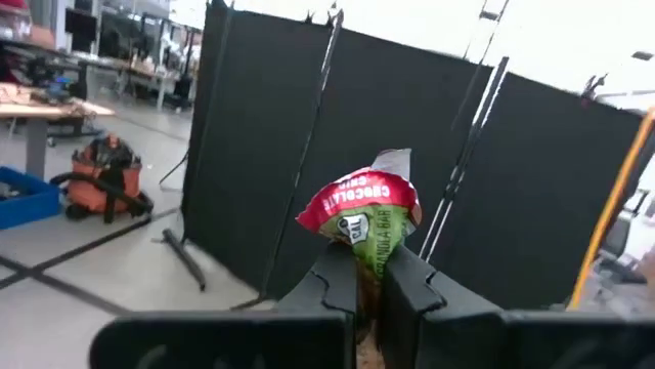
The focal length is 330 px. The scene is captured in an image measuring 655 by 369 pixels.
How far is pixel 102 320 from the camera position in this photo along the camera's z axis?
5.464 feet

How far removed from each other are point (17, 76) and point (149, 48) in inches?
119.87

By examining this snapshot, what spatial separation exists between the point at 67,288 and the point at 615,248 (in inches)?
216.83

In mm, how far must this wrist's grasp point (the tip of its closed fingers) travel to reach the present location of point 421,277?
39

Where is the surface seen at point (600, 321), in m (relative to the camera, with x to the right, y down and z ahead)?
(0.029, 0.014, 0.035)

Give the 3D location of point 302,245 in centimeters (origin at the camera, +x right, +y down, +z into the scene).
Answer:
(-16.1, 36.4, 203.5)

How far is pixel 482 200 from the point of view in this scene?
176.6cm

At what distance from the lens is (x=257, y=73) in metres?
2.10

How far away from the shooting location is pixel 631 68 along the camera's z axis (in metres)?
2.80

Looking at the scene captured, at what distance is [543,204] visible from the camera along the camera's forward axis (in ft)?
5.61

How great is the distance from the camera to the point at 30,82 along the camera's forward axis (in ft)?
8.77

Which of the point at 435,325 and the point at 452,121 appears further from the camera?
the point at 452,121

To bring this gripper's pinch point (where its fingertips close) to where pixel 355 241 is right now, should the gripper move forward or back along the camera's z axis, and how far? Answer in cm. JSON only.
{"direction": "back", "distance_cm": 1.9}

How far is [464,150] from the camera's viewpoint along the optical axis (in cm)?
174.8

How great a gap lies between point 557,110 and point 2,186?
3484 millimetres

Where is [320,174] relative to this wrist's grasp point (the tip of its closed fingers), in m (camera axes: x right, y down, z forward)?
(-0.056, -0.085, 1.835)

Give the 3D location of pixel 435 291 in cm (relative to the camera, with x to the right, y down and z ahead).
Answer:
(2.1, 2.1, 6.5)

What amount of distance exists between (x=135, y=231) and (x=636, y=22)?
4436mm

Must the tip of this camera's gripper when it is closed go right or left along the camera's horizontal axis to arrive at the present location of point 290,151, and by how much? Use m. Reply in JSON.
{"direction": "left", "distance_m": 0.245}

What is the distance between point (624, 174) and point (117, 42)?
20.730 ft

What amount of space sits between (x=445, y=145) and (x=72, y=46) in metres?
4.60

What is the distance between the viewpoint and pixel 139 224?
262.5cm

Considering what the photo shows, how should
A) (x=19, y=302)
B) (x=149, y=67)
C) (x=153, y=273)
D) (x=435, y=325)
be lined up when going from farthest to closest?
(x=149, y=67), (x=153, y=273), (x=19, y=302), (x=435, y=325)

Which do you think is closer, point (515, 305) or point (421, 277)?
point (421, 277)

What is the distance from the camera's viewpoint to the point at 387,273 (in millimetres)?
77

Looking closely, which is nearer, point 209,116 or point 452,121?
point 452,121

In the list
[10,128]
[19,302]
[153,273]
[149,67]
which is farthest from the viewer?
[149,67]
